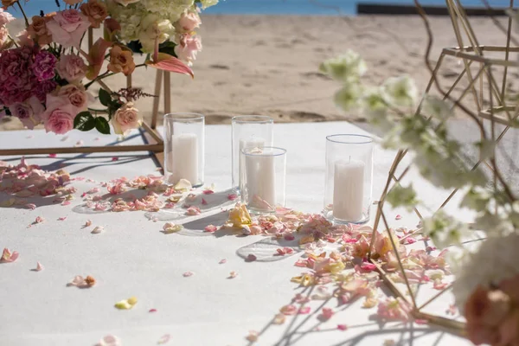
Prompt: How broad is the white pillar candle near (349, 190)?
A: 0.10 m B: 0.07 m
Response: B

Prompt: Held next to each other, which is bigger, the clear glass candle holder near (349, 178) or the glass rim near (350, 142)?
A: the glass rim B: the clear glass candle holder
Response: B

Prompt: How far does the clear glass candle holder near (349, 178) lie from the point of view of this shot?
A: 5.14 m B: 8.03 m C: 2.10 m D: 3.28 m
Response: C

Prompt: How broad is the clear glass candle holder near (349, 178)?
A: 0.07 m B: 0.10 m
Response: B

